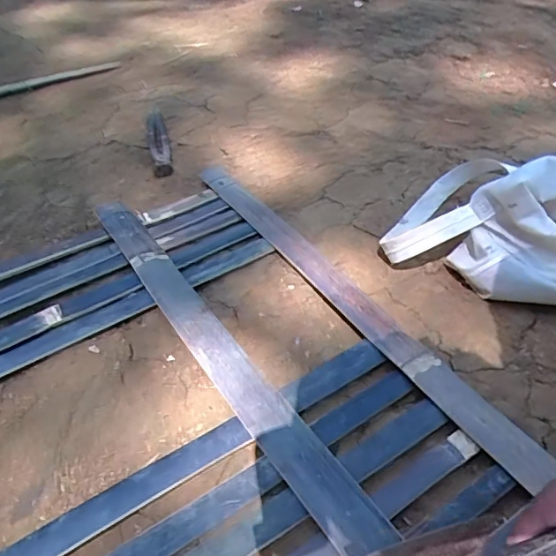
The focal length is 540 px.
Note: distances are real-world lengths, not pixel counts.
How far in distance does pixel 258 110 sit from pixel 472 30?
542 mm

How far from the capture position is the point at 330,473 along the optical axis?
1.506ft

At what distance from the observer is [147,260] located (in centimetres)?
67.1

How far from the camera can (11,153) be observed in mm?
926

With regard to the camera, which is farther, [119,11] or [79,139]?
[119,11]

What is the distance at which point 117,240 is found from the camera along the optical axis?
709 millimetres

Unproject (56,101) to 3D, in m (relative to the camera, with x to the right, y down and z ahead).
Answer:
(-0.442, -0.352, 1.084)

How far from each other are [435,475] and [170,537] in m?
0.229

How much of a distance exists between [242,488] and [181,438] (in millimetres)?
86

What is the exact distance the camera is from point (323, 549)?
1.391 ft

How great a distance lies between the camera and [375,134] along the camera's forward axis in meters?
0.911

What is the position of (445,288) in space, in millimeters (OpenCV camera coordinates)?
(202, 12, 655)

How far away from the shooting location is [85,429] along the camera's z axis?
0.523 m

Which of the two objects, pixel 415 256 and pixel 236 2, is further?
pixel 236 2

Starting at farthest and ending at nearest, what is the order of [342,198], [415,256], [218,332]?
[342,198] → [415,256] → [218,332]

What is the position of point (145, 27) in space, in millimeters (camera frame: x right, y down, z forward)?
(-344, -647, 1403)

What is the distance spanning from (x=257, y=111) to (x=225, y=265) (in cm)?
44.1

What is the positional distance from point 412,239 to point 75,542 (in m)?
0.461

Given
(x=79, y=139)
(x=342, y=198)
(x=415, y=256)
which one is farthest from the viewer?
(x=79, y=139)

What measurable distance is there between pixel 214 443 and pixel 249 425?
3.5 centimetres

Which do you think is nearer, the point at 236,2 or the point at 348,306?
the point at 348,306

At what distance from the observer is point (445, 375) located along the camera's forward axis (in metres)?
0.528

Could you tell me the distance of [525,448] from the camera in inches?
18.72
